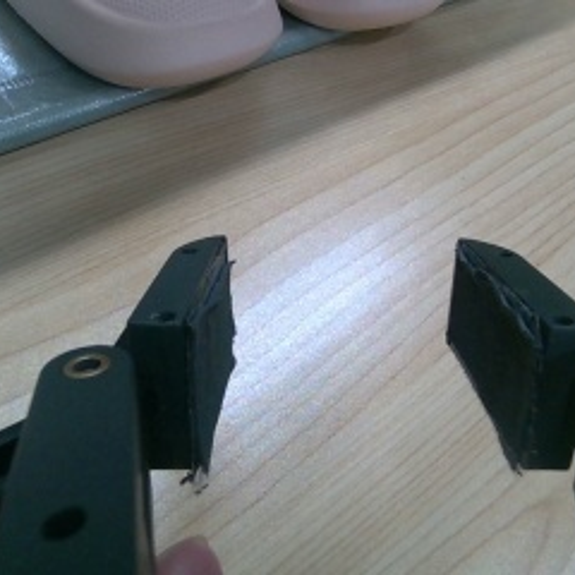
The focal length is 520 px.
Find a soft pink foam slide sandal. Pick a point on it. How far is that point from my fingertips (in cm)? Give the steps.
Where the fingertips would meet: at (355, 297), depth ≈ 11.2 cm
Soft pink foam slide sandal: at (144, 41), depth ≈ 17.5 cm
Ahead = object depth - fingertip depth = 17.5 - 11.2 = 6.3 cm
Right of the fingertips ≈ -6.6 cm
Down from the fingertips ≈ -8.5 cm
Total distance = √(ahead² + right² + down²) = √(6.3² + (-6.6)² + (-8.5)²) = 12.5 cm
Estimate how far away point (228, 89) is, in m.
0.220
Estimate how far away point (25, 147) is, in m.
0.183
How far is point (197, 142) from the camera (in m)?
0.202
